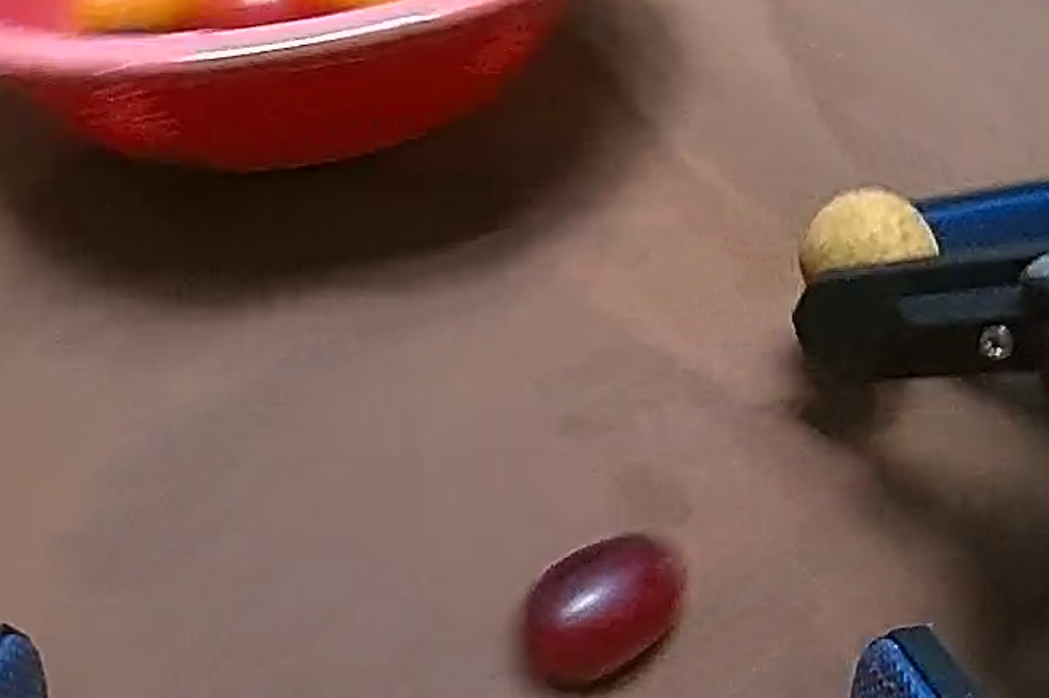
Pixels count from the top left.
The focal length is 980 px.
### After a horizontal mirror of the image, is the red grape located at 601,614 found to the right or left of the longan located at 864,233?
right

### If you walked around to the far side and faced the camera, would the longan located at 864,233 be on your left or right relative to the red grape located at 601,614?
left

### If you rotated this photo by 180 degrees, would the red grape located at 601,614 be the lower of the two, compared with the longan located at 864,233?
no

